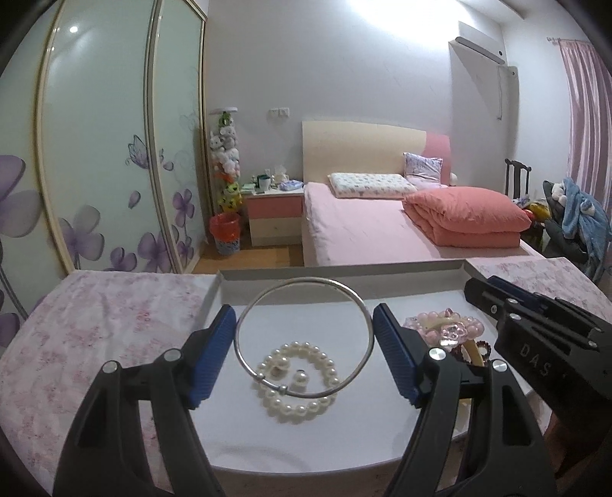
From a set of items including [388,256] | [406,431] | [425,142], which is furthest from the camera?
[425,142]

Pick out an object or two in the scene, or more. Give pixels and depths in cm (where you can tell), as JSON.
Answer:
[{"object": "tray", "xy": [344, 273], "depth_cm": 26.8}, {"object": "upright bangle", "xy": [304, 336]}]

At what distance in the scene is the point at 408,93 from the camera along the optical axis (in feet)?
5.59

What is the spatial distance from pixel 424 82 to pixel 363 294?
242.2cm

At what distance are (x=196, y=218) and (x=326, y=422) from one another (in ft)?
6.26

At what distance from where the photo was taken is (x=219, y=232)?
1.75m

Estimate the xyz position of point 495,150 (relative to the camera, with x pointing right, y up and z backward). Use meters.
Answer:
(2.249, 1.176, -1.908)

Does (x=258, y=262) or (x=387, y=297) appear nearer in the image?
(x=387, y=297)

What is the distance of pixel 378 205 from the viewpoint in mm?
1517

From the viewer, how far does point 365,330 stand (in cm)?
21.8

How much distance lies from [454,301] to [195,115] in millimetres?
2115

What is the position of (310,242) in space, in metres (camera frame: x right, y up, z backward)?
(0.025, 0.040, -1.311)

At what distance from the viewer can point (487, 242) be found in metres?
0.98

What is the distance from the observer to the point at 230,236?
178.0cm

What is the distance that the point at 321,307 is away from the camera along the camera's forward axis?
0.25 meters

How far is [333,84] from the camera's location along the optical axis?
1.68m

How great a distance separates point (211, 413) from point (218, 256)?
1.81m

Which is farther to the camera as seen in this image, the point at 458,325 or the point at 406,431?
the point at 458,325
